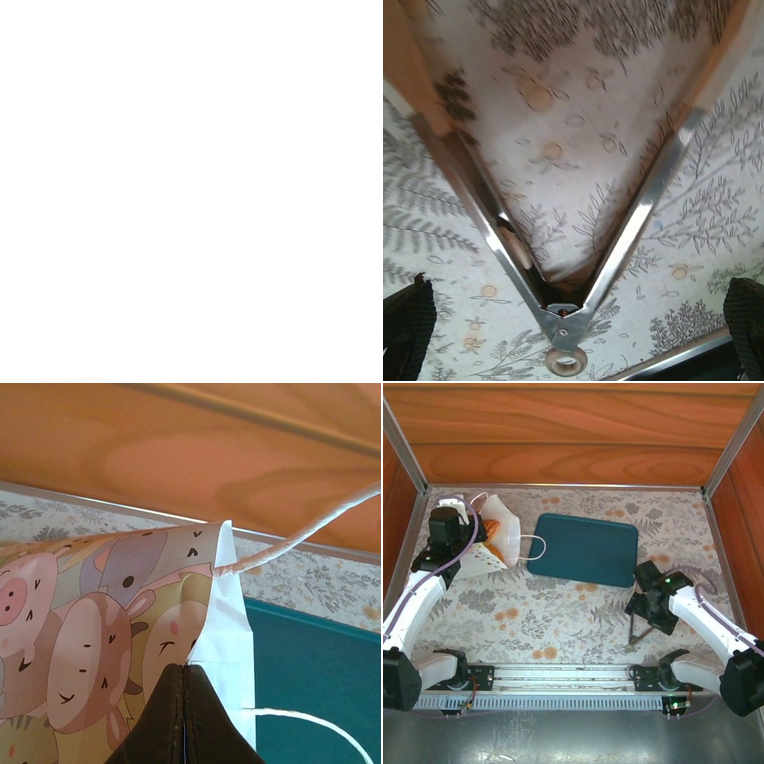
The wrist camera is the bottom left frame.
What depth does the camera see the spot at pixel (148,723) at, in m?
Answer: ~0.061m.
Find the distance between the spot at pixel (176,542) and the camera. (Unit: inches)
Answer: ~6.0in.
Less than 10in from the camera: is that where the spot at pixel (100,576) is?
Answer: Yes.
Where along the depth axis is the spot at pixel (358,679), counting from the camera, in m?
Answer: ~0.433m.
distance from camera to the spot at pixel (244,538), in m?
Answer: ~0.556m.
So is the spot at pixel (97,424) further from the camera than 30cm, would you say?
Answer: Yes.
